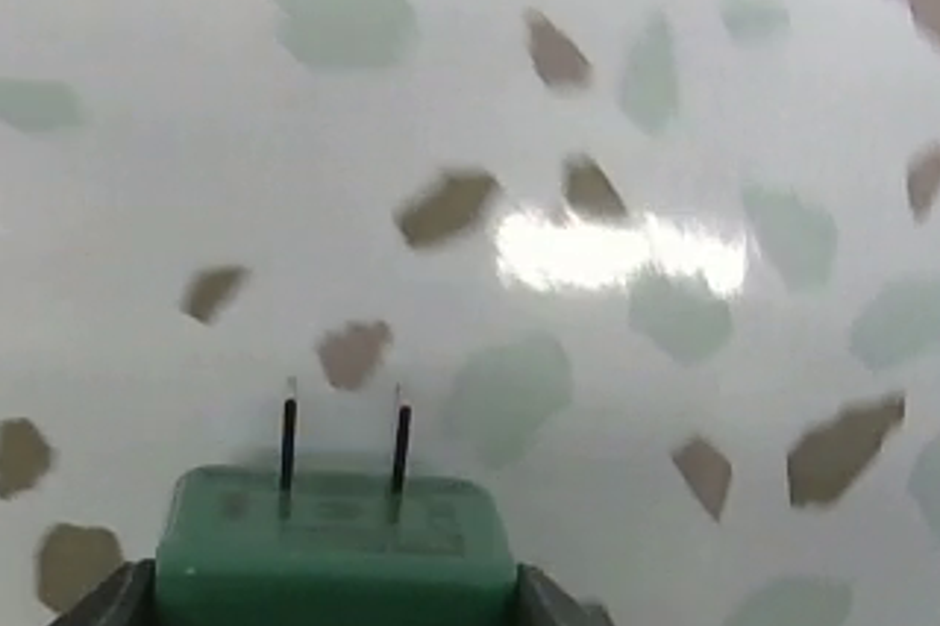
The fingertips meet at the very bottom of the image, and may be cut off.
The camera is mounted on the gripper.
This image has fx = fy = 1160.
> distance gripper fingertips→the green plug (m)?
0.024 m
